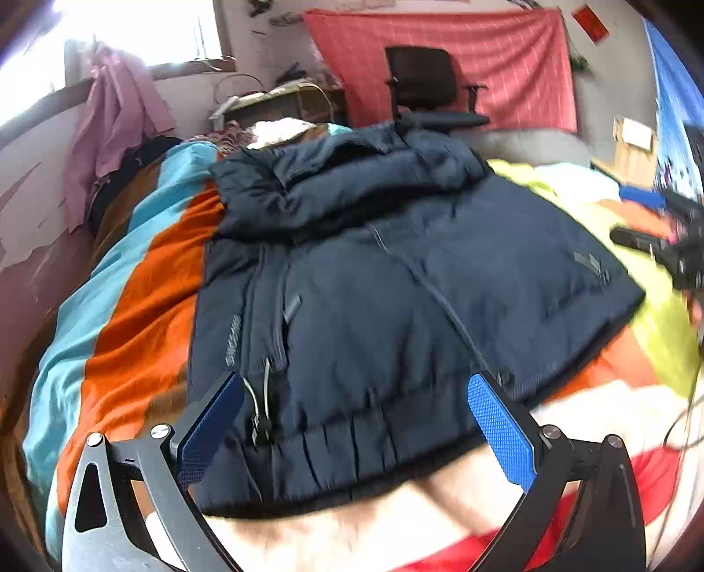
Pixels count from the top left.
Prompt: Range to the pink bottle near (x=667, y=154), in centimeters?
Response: Pink bottle not visible

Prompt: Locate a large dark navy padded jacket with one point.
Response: (x=374, y=286)

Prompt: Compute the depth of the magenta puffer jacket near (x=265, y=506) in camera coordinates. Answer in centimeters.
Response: No magenta puffer jacket in view

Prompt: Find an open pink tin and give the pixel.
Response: No open pink tin visible

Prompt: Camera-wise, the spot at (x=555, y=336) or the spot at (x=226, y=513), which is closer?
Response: spot at (x=226, y=513)

